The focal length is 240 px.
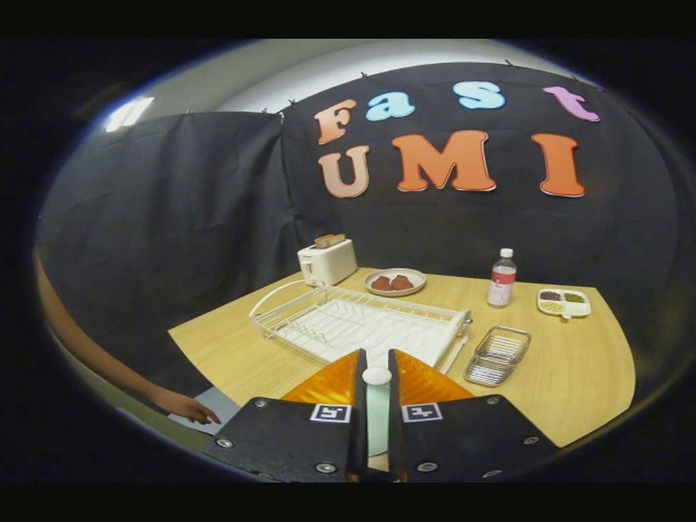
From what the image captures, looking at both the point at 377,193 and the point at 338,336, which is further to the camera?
the point at 377,193

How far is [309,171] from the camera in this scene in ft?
3.745

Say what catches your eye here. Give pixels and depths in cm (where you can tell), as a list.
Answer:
- white wire dish rack (357,322)
- divided white snack tray (563,302): 39.5 cm
- white toaster (328,261): 77.8 cm
- small wire basket (497,354)
- water bottle (502,278)
- wooden table (574,377)

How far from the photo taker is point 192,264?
96.9 centimetres

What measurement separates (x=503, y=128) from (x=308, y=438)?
900mm

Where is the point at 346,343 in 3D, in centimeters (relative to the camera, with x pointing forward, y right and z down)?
(47.8, -0.7, 20.0)

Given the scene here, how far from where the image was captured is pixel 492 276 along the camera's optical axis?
48.3 cm

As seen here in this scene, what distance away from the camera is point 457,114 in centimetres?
60.7

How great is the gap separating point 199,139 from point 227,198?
410mm

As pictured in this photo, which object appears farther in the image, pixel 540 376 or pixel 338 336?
pixel 338 336

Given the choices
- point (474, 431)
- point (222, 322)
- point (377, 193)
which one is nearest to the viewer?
point (474, 431)

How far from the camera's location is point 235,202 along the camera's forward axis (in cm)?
108.6

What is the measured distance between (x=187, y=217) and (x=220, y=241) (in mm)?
230

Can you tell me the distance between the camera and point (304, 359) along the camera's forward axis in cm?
44.2

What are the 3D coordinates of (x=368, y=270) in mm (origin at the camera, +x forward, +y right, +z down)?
(937, 81, 41)

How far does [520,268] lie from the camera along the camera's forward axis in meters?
0.637

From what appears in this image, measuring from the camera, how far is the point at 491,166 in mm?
609

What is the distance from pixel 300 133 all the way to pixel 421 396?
53.48 inches
